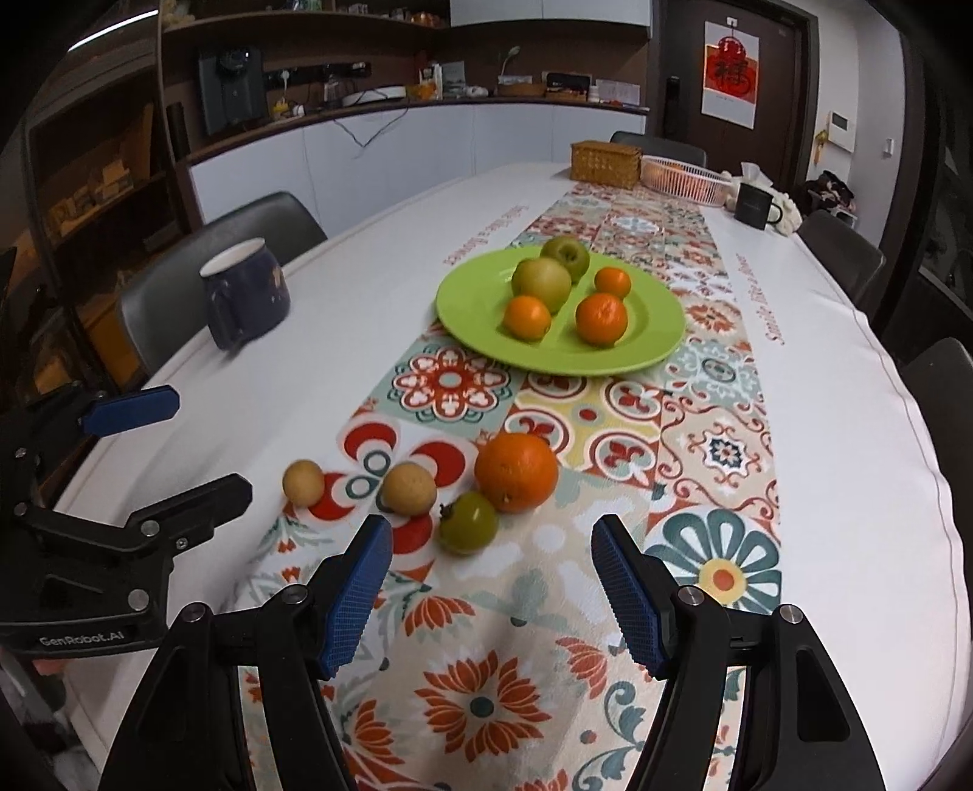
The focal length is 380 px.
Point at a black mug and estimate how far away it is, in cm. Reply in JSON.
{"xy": [754, 207], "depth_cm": 58.6}
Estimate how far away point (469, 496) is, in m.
0.17
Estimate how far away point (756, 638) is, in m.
0.06
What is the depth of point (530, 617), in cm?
15.6
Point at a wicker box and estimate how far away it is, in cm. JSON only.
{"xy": [605, 162], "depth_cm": 69.2}
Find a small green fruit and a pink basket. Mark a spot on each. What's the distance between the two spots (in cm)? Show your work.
Small green fruit: at (469, 522), depth ≈ 16.6 cm
Pink basket: at (685, 177), depth ≈ 65.4 cm
Offset in the image plane ≈ 76.2 cm
Depth offset = 65.4 - 16.6 = 48.8 cm
Distance = sqrt(offset in the image plane^2 + depth offset^2) = sqrt(76.2^2 + 48.8^2) = 90.5 cm
